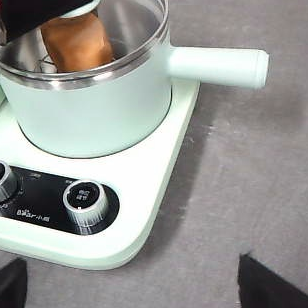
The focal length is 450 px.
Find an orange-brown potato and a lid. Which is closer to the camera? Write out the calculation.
Orange-brown potato: pixel (77, 41), depth ≈ 37.5 cm
Lid: pixel (122, 11), depth ≈ 41.7 cm
Compare the depths: 37.5 < 41.7
Closer: orange-brown potato
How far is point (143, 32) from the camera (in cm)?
41.1
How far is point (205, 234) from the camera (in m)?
0.40
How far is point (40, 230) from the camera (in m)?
0.36
